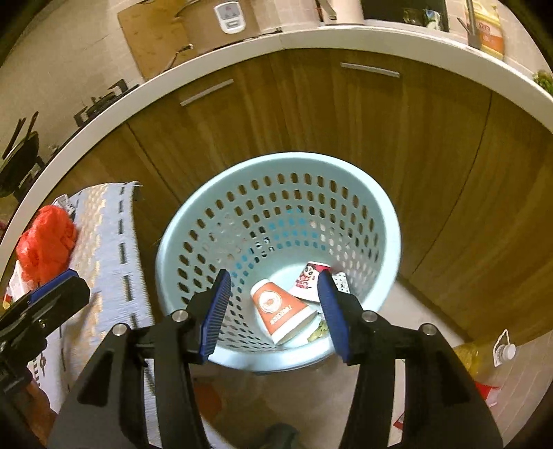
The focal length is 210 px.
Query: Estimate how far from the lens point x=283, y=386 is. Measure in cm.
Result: 61.3 cm
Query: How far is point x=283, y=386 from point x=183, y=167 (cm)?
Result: 79.9 cm
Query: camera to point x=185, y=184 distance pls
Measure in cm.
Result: 54.2 cm
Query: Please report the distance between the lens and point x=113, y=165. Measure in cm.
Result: 38.4 cm
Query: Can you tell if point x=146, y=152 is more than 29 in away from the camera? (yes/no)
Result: No
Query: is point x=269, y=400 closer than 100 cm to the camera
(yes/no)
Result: Yes
